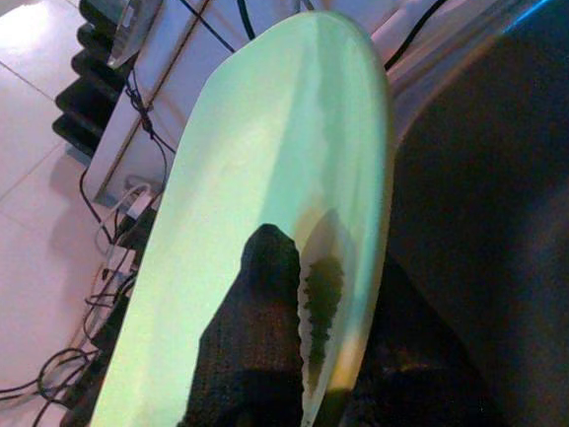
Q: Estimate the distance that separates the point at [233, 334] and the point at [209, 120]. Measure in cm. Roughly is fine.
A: Straight line: 19 centimetres.
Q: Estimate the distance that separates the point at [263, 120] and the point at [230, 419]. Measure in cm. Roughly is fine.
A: Straight line: 15 centimetres.
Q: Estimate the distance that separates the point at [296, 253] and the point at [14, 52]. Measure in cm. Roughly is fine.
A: Straight line: 104 centimetres.
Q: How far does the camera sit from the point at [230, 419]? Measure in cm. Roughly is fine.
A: The depth is 6 centimetres.
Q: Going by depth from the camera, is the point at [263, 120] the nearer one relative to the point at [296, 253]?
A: no
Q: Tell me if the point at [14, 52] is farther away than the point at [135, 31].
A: yes
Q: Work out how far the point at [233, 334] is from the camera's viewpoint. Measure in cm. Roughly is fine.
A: It's about 6 centimetres away.
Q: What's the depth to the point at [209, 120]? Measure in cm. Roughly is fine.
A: The point at [209, 120] sits about 23 centimetres away.
